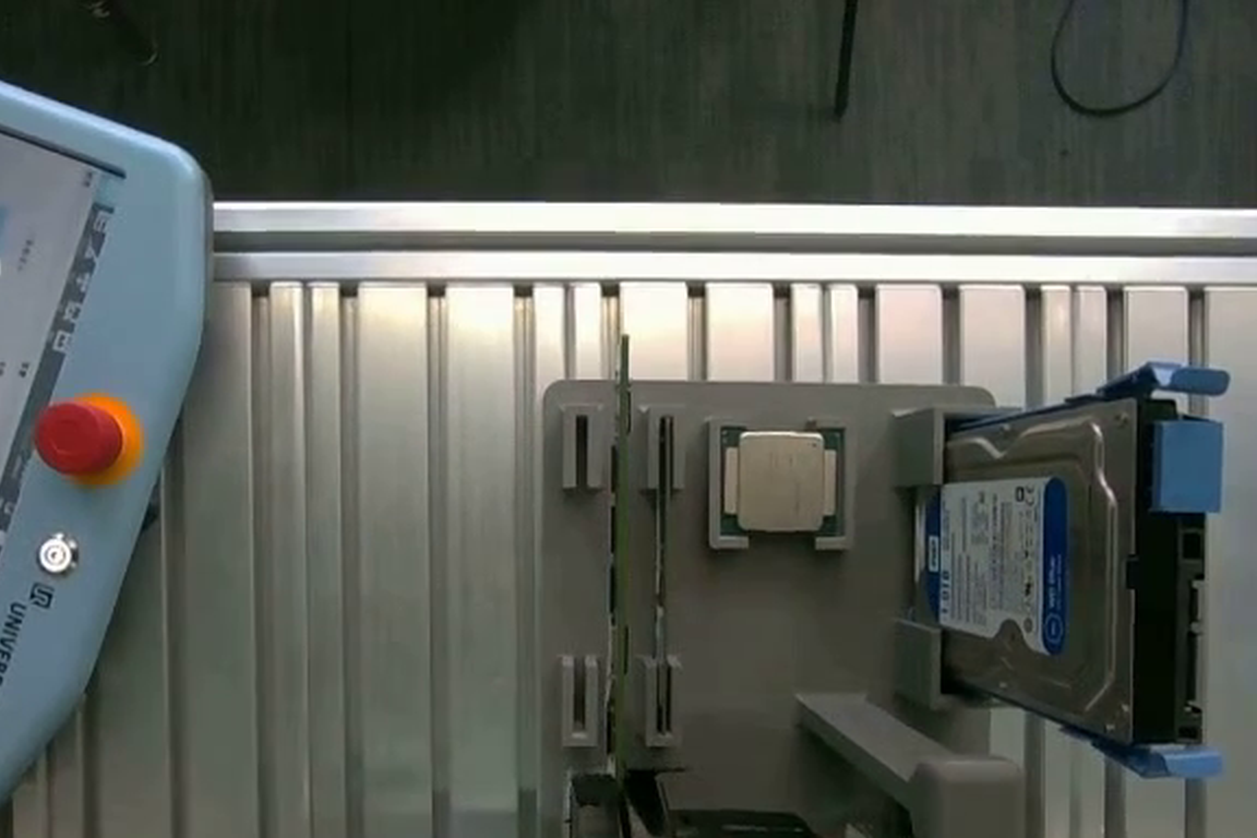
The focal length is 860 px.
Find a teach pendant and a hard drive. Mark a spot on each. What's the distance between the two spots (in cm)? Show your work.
Teach pendant: at (14, 433), depth ~ 35.1 cm
Hard drive: at (1039, 575), depth ~ 28.9 cm
Offset across the image ~ 39.3 cm
Depth offset = 35.1 - 28.9 = 6.2 cm
Straight-line distance = sqrt(offset across the image**2 + depth offset**2) = sqrt(39.3**2 + 6.2**2) = 39.8 cm
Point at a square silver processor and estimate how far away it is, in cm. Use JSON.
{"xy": [780, 481], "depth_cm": 37.6}
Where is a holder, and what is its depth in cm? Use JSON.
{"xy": [821, 651], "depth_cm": 39.2}
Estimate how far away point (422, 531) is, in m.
0.392
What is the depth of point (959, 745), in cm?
39.5
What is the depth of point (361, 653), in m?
0.392
